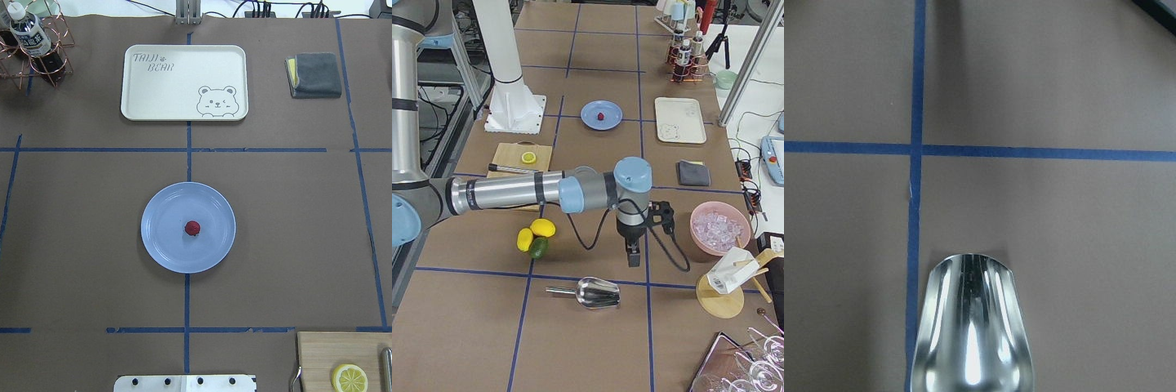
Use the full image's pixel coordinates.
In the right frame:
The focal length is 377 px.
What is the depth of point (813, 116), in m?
0.337
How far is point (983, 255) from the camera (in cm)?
34.5
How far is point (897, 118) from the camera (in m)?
0.346
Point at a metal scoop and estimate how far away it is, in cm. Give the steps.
Pixel: (968, 327)
Edges: (920, 323), (1022, 323)
Apparent size = 1022 - 920 = 102 px
Physical size ≈ 8.9 cm
Distance from the camera = focal length * physical size / apparent size = 377 * 8.9 / 102 = 32.9 cm
